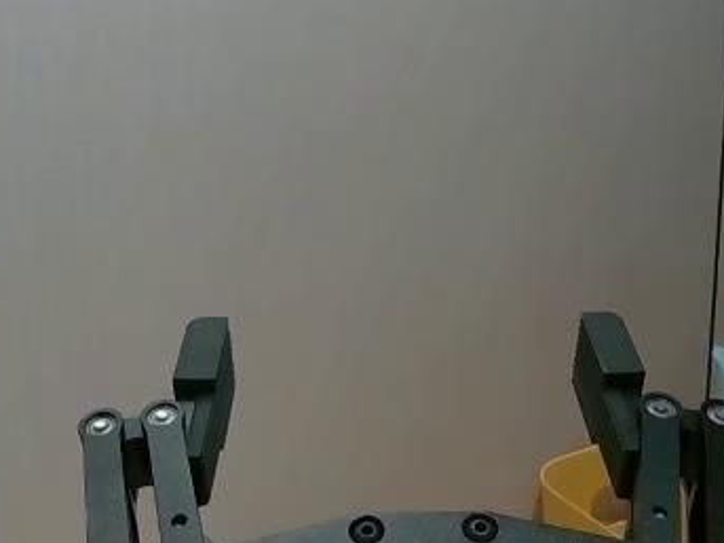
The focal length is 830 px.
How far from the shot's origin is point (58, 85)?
1.110 ft

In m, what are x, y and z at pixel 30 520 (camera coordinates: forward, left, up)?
(0.374, 0.144, -0.107)

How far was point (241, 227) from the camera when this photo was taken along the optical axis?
1.301 ft

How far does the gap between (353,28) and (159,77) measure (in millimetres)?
102

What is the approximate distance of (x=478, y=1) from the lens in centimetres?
44.0

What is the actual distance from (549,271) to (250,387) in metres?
0.203

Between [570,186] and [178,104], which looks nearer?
[178,104]

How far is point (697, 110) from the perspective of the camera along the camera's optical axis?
21.90 inches

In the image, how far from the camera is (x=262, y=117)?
15.33 inches

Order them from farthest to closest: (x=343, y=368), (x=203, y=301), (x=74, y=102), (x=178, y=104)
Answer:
(x=343, y=368) → (x=203, y=301) → (x=178, y=104) → (x=74, y=102)

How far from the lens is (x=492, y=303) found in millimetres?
491

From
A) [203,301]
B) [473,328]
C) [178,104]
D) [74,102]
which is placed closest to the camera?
[74,102]

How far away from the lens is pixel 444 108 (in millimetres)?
444

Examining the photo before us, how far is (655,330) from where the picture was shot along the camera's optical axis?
1.893 feet

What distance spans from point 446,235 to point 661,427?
0.304 meters

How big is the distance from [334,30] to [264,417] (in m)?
0.195

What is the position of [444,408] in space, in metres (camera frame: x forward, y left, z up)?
(0.488, -0.048, -0.078)

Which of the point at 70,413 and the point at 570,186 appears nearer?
the point at 70,413

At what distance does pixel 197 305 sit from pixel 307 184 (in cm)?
7.8

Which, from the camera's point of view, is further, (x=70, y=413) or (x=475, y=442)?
(x=475, y=442)

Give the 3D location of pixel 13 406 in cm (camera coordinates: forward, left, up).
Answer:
(36.0, 14.7, -5.6)

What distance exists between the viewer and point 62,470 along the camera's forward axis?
14.85 inches

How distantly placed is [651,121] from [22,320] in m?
0.395
